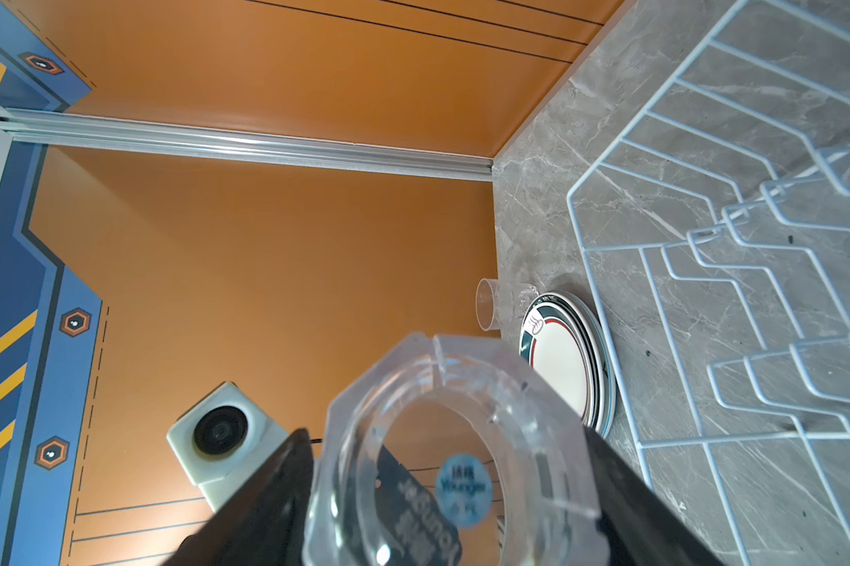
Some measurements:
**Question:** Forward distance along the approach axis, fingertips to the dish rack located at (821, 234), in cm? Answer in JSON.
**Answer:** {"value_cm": 15.1}

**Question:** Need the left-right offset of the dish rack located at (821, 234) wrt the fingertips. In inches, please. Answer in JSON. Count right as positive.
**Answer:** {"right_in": 10.4}

